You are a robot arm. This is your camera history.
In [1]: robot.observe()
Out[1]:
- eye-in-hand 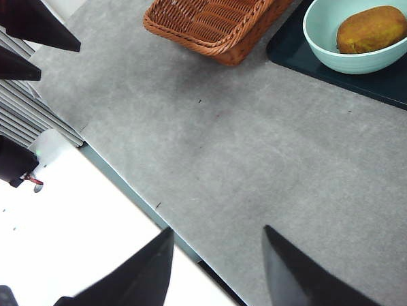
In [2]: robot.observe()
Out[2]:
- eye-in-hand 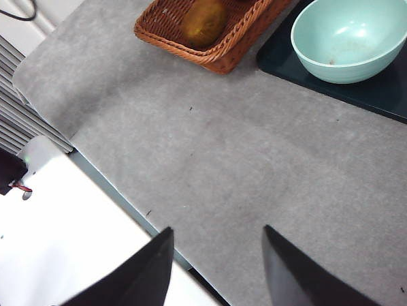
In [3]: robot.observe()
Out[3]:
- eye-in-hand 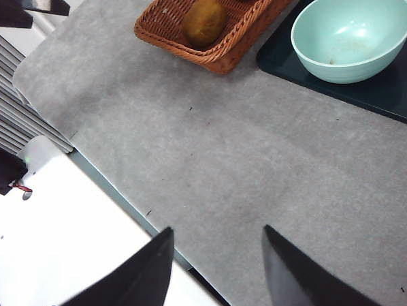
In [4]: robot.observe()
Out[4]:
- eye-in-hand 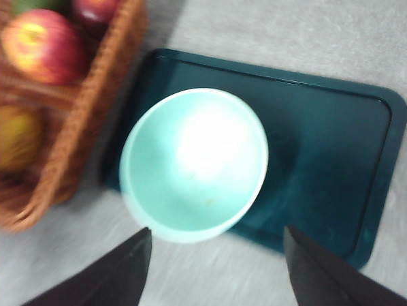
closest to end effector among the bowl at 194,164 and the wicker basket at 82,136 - the bowl
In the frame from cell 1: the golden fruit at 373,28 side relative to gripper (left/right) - right
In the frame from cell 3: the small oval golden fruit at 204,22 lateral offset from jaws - left: 17 mm
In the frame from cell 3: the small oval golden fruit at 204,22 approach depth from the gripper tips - 374 mm
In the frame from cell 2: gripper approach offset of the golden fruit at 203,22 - 374 mm
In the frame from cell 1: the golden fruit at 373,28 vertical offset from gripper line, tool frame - up: 86 mm
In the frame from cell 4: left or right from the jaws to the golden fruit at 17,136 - left
